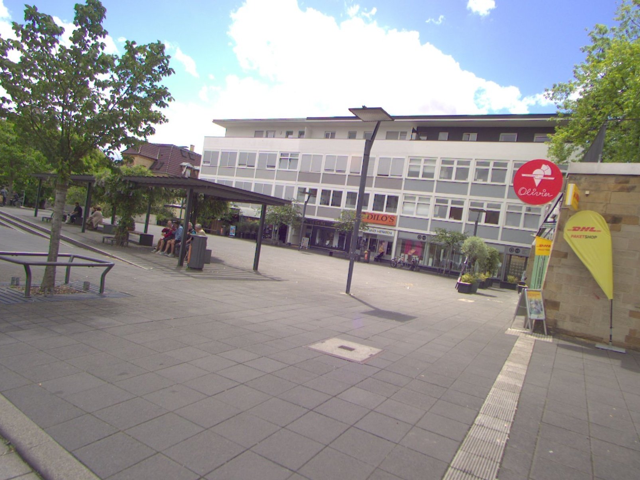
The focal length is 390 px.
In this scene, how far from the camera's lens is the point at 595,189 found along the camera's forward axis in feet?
26.4

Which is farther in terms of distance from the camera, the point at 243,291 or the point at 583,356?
the point at 243,291

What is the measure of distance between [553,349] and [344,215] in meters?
27.4

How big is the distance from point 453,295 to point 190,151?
57.6m

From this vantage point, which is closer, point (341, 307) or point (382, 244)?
point (341, 307)

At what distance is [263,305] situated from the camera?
26.5 ft

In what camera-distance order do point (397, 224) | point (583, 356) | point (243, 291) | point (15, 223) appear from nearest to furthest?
point (583, 356), point (243, 291), point (15, 223), point (397, 224)

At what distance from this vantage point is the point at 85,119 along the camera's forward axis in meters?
6.73

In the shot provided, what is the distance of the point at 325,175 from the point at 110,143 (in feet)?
110

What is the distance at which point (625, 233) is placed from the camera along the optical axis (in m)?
7.66

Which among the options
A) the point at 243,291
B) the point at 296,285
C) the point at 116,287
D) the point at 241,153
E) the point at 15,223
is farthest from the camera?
the point at 241,153

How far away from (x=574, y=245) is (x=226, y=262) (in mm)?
12212

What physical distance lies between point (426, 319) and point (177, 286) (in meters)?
5.63

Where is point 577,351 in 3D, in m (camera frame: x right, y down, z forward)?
(4.68, 1.95, 6.90)

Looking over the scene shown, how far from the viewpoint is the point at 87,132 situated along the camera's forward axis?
6964 millimetres

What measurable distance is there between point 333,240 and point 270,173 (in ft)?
34.8

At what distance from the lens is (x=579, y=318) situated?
798cm

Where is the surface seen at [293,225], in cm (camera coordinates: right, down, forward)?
(-246, -139, 3805)

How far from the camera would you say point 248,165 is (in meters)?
46.4

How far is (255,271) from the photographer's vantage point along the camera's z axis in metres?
14.4

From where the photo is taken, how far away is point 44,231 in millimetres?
18742

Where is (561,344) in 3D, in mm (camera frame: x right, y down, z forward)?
(4689, 1942, 7374)
